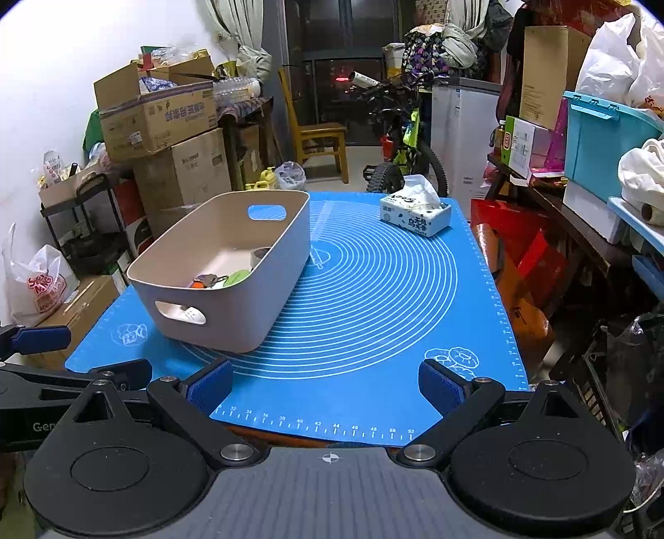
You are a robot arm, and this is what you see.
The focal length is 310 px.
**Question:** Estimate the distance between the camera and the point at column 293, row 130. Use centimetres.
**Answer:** about 199cm

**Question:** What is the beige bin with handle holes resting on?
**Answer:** The bin is resting on a blue mat on the table.

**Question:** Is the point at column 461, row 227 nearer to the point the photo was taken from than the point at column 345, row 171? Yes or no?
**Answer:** yes

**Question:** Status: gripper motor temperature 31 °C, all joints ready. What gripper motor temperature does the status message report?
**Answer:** The gripper motor temperature is 31 °C.

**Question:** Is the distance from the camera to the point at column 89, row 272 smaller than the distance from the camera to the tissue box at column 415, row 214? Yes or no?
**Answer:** no

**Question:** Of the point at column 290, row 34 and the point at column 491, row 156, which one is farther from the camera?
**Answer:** the point at column 290, row 34

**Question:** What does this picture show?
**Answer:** A robot gripper faces a table with a blue mat, a bin and a tissue box, in a cluttered room full of cardboard boxes, bags and a bicycle.

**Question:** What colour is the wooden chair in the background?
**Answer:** The chair is yellowish brown.

